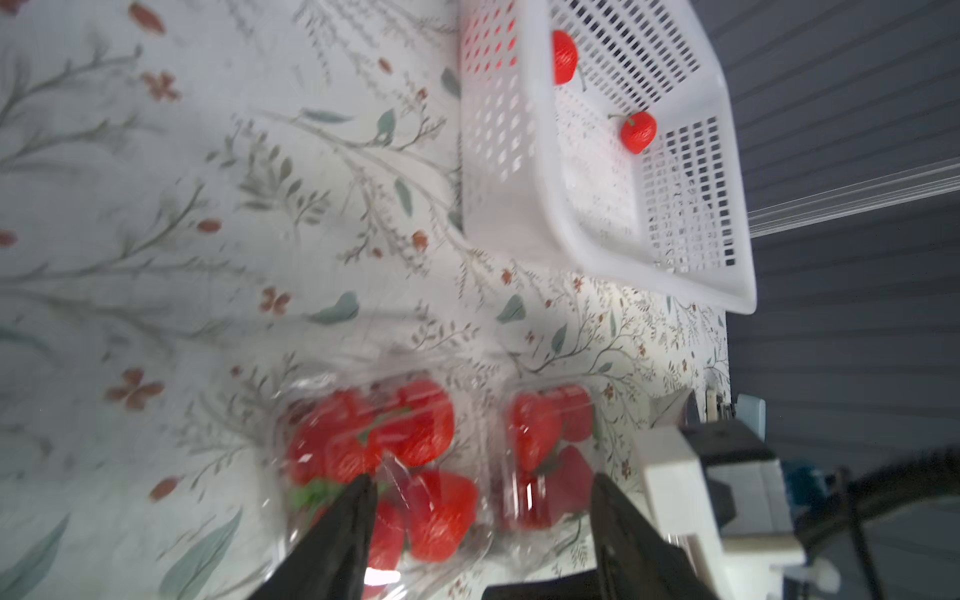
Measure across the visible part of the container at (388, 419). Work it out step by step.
Real span ≈ 12.6 cm
Opposite edges: (268, 489), (488, 470)
Span in the image = √((488 − 268)² + (489 − 470)²) = 221 px
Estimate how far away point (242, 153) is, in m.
0.154
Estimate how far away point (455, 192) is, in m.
0.237
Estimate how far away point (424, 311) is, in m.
0.207
